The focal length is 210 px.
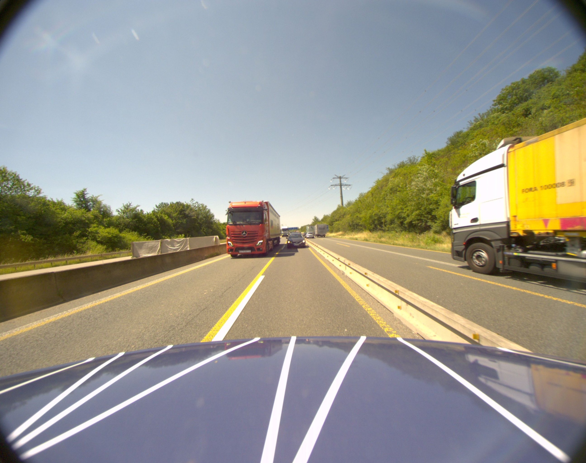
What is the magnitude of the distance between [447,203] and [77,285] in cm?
2048

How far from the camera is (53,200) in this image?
29878 millimetres

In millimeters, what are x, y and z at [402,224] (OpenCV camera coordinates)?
(12947, -1098, 24654)

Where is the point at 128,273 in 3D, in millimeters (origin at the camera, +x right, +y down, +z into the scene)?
(-6008, 1440, 7482)

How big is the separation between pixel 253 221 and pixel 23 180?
106 feet

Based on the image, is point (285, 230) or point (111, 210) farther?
point (285, 230)

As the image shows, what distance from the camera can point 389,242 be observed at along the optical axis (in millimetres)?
21466

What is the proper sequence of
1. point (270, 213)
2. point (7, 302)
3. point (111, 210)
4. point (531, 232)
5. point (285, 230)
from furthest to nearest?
point (285, 230) > point (111, 210) > point (270, 213) > point (531, 232) > point (7, 302)

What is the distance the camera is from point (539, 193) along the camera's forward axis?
4820 millimetres

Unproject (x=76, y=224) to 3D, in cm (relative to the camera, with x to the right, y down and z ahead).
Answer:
(-3109, -137, 2940)

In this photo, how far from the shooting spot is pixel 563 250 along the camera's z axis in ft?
14.5

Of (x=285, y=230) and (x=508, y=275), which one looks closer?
(x=508, y=275)

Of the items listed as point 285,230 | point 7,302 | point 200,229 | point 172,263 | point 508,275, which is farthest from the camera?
point 285,230

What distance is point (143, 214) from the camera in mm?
41770

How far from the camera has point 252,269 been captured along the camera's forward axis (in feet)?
31.5

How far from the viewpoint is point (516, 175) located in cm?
535

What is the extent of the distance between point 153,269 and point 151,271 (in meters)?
0.20

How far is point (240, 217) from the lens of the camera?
14.9 m

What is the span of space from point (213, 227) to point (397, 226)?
68.0m

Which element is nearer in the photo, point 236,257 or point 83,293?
point 83,293

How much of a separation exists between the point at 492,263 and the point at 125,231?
1919 inches

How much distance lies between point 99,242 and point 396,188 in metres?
44.5

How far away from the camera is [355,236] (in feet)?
124
